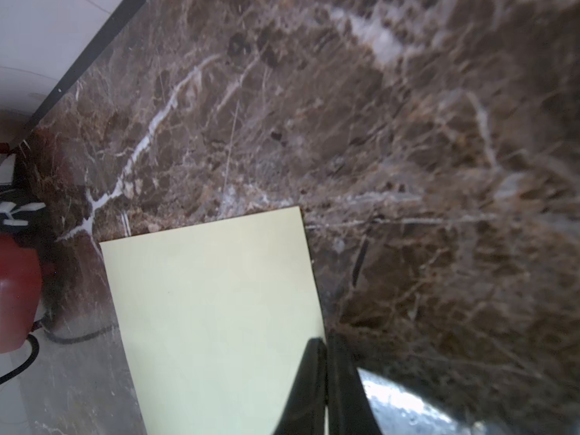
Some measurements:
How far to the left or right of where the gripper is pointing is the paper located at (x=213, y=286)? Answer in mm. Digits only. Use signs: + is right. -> -59
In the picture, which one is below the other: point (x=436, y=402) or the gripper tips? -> point (x=436, y=402)
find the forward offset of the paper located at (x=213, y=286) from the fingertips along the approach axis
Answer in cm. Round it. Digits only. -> 4
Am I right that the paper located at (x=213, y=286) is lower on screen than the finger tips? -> no
